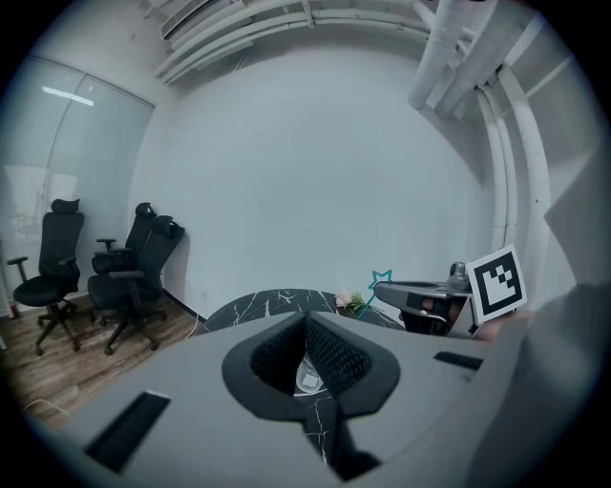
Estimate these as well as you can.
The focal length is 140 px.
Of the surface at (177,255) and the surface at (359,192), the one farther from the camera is the surface at (177,255).
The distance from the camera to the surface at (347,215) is 76 cm.
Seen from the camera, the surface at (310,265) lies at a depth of 82 cm.
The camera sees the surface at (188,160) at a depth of 104 cm.
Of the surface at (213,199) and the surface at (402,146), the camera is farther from the surface at (213,199).
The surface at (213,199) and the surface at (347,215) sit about 98 cm from each other.
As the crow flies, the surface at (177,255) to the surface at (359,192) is 165 cm.
